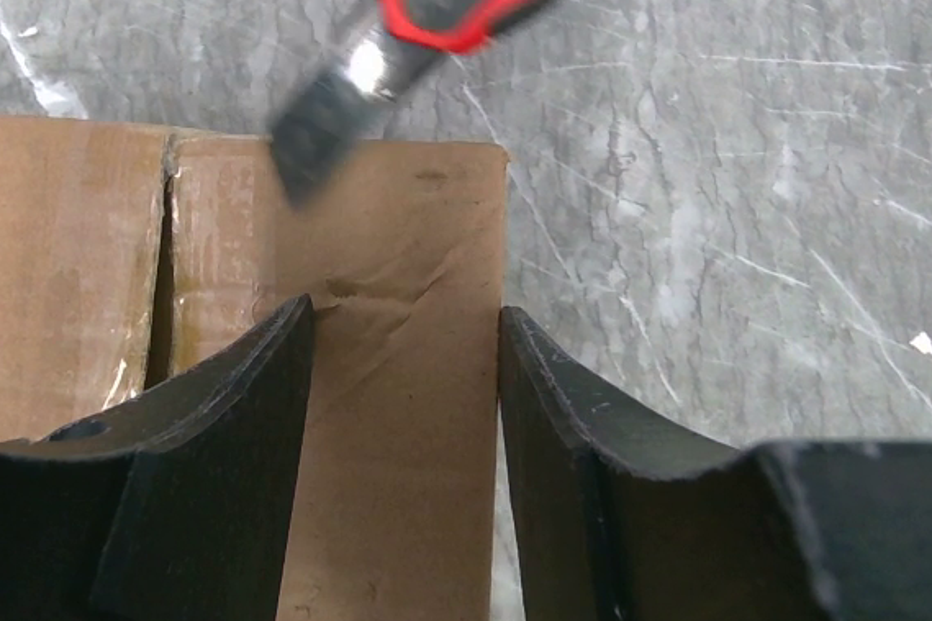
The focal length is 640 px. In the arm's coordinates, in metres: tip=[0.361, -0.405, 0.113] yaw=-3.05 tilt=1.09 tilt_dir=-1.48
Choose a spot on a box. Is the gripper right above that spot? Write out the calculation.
Box: pixel (92, 256)
Going straight down, the gripper lands at: (408, 319)
Gap right in the picture ≈ -0.073 m
Gap up in the picture ≈ 0.013 m
Picture right, in the arm's axes = (cos(yaw), sin(yaw)) = (cos(-3.05), sin(-3.05)) = (-0.996, -0.091)
Picture up, in the arm's axes = (-sin(yaw), cos(yaw)) = (0.091, -0.996)
Move = gap right × picture right + gap up × picture up = -0.073 × (-0.996, -0.091) + 0.013 × (0.091, -0.996) = (0.074, -0.006) m
Target = tip + move = (0.361, -0.405) + (0.074, -0.006) = (0.435, -0.411) m
Length of the move = √(0.074² + (-0.006)²) = 0.074 m
Lined up (within 0.02 m)? 0.074 ≥ 0.02, so no
